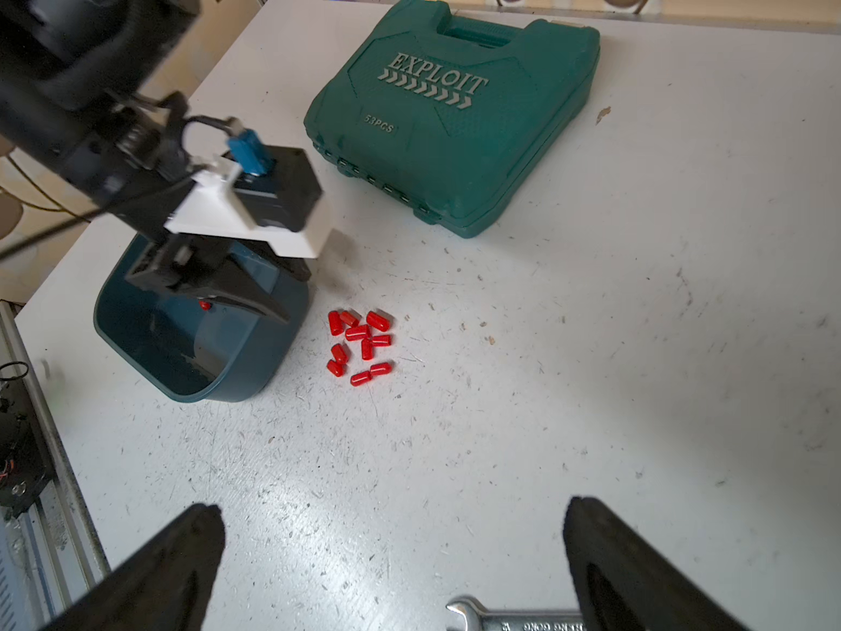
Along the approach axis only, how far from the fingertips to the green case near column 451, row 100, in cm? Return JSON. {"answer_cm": 31.2}
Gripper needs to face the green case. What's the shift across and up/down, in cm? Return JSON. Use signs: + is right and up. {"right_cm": 5.6, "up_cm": 10.6}
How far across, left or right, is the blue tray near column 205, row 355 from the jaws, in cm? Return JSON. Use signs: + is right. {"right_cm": -20.2}
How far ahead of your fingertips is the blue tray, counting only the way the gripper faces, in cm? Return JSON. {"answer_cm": 28.1}
